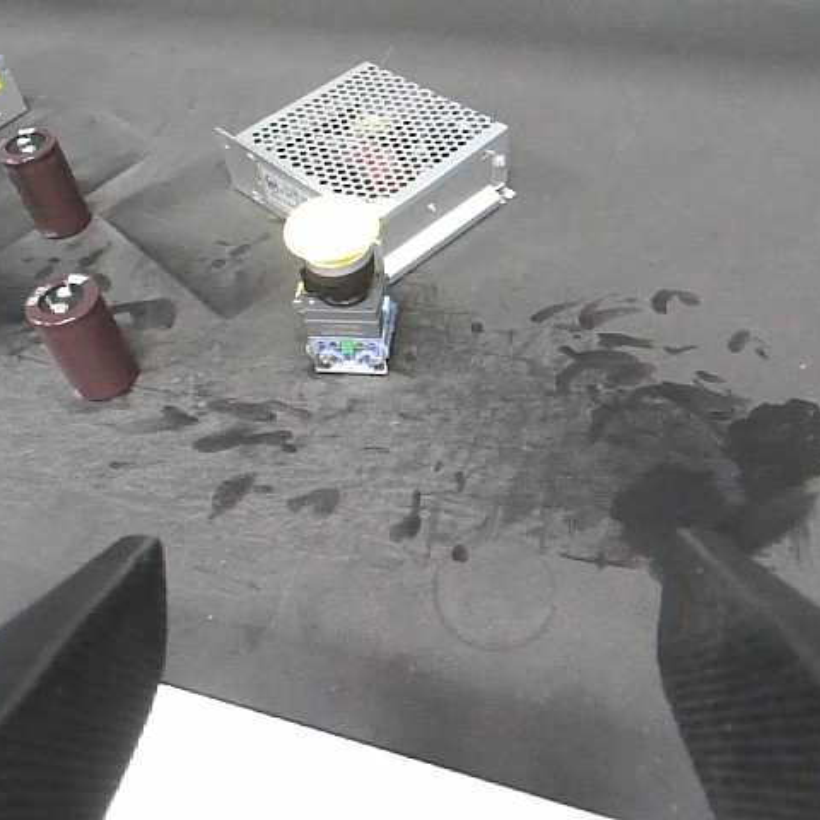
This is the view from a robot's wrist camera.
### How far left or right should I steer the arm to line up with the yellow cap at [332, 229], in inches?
Roughly 1.2in to the left.

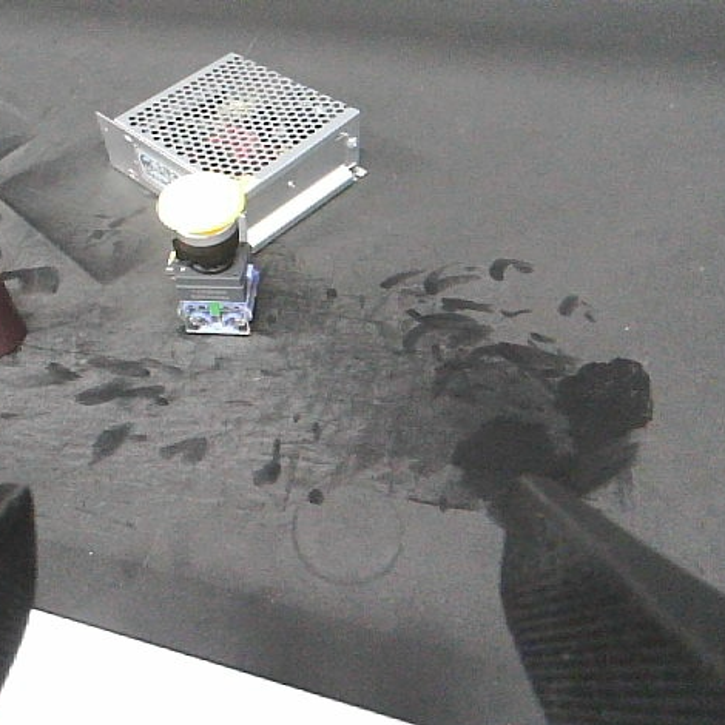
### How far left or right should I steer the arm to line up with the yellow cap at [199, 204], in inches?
Roughly 1.2in to the left.

